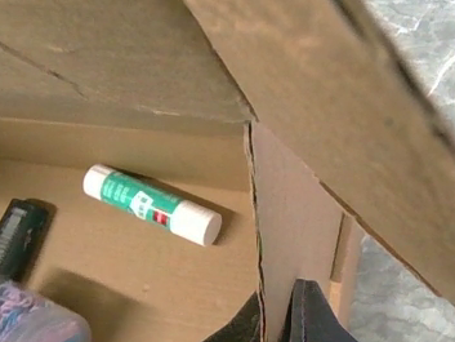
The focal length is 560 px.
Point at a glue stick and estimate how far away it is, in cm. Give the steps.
Pixel: (166, 211)
Endpoints: (84, 175), (218, 233)
Apparent span = sqrt((218 - 84)**2 + (233 - 175)**2) = 146 px
Physical span ~ 8.6 cm
Depth = focal length * physical span / apparent span = 560 * 8.6 / 146 = 33.0 cm
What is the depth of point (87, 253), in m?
0.324
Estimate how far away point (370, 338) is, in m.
0.290
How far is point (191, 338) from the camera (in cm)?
30.1
